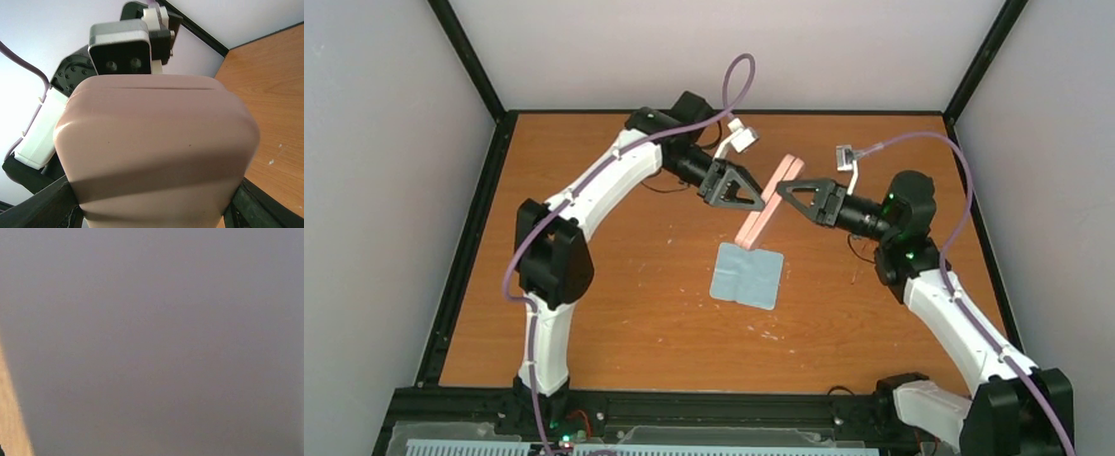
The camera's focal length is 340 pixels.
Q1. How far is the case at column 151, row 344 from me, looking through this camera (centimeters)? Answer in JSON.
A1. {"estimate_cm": 7.2}

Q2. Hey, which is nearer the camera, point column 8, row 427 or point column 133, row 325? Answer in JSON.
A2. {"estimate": "point column 133, row 325"}

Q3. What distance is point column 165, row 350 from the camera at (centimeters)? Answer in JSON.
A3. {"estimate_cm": 7.2}

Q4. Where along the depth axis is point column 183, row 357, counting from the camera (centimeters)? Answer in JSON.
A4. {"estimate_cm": 7.2}

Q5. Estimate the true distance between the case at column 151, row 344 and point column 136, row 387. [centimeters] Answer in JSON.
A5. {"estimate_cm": 1.1}

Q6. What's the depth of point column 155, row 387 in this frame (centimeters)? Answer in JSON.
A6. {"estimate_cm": 7.6}

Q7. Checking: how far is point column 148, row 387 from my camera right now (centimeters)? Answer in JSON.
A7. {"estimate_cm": 7.6}

